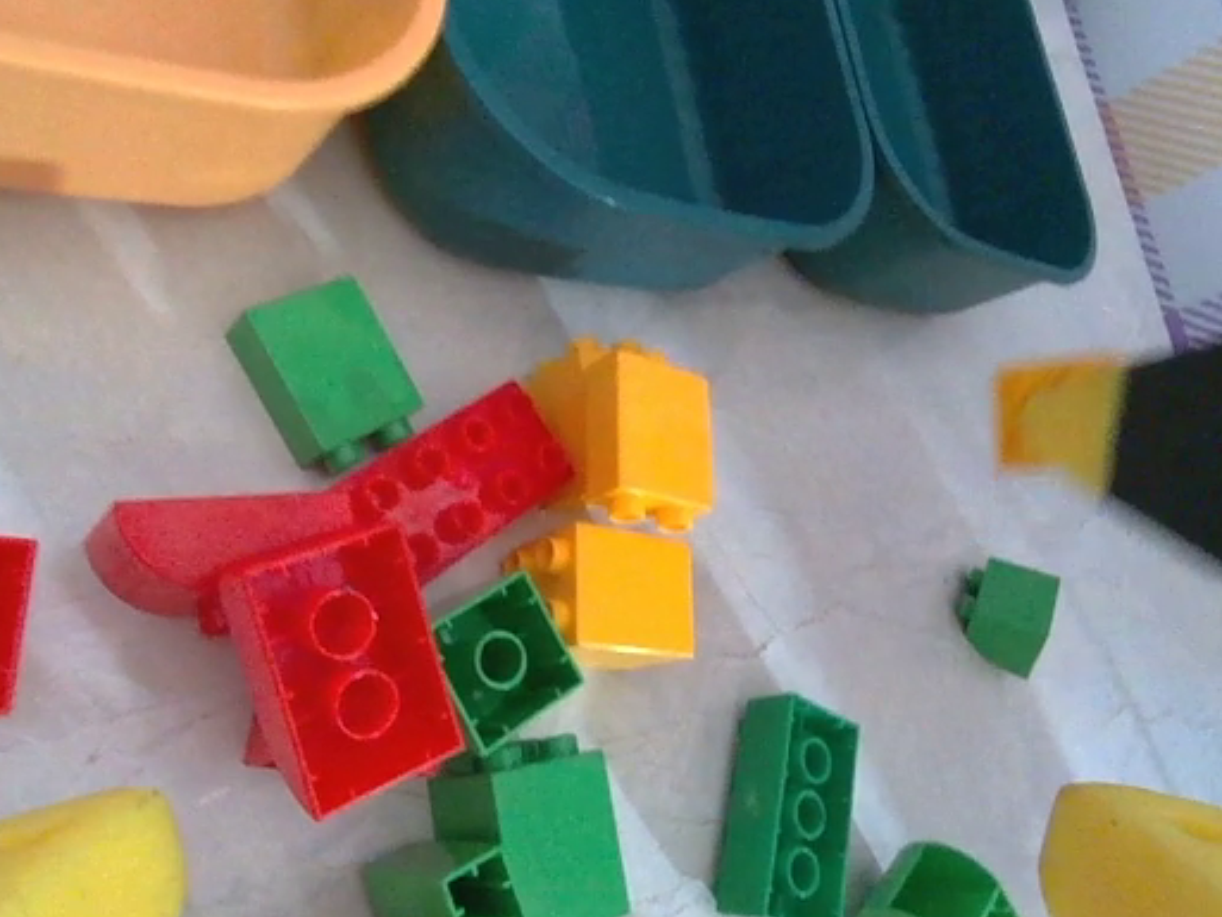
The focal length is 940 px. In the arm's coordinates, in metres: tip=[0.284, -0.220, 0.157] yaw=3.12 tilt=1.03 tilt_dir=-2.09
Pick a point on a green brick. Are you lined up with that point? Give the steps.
Green brick: at (318, 356)
Where the gripper would land if lowered vertically: (198, 860)
Gap right in the image: about 0.005 m
Gap up in the image: about 0.112 m
Image right, in the arm's axes = (cos(yaw), sin(yaw)) = (cos(3.12), sin(3.12)) = (-1.000, 0.022)
Image up, in the arm's axes = (-sin(yaw), cos(yaw)) = (-0.022, -1.000)
Move = gap right * image right + gap up * image up = 0.005 * (-1.000, 0.022) + 0.112 * (-0.022, -1.000) = (-0.007, -0.112) m
New position = tip + move = (0.284, -0.220) + (-0.007, -0.112) = (0.277, -0.332) m
Length of the move = sqrt((-0.007)^2 + (-0.112)^2) = 0.112 m
Lined up (within 0.02 m)? 0.112 >= 0.02, so no
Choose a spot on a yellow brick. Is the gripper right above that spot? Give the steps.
Yellow brick: at (613, 587)
Where the gripper would land if lowered vertically: (198, 860)
Gap right in the image: about 0.082 m
Gap up in the image: about 0.065 m
Image right, in the arm's axes = (cos(yaw), sin(yaw)) = (cos(3.12), sin(3.12)) = (-1.000, 0.022)
Image up, in the arm's axes = (-sin(yaw), cos(yaw)) = (-0.022, -1.000)
Move = gap right * image right + gap up * image up = 0.082 * (-1.000, 0.022) + 0.065 * (-0.022, -1.000) = (-0.083, -0.063) m
New position = tip + move = (0.284, -0.220) + (-0.083, -0.063) = (0.201, -0.283) m
Length of the move = sqrt((-0.083)^2 + (-0.063)^2) = 0.104 m
Lined up (within 0.02 m)? 0.104 >= 0.02, so no
